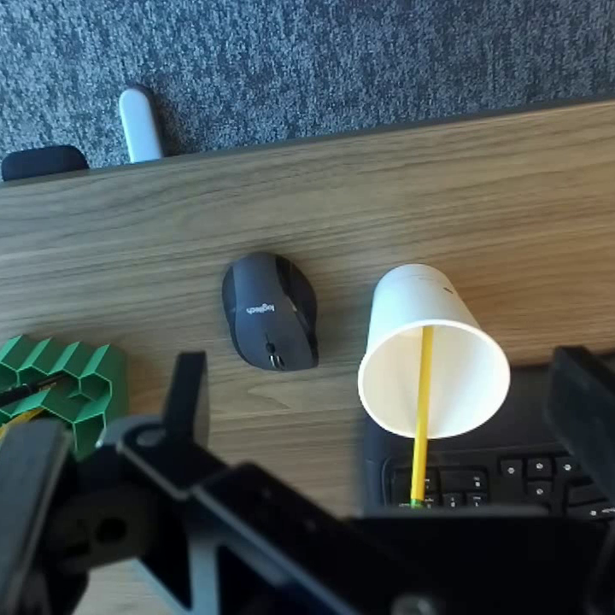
If this photo were flipped vertically, which side of the dark computer mouse @ column 270, row 304 would the white paper cup @ column 418, row 301 appear on, left or right?

right

Does nudging the dark computer mouse @ column 270, row 304 on its right side, as the camera sees it, move it closer or farther, relative to the white paper cup @ column 418, row 301?

farther

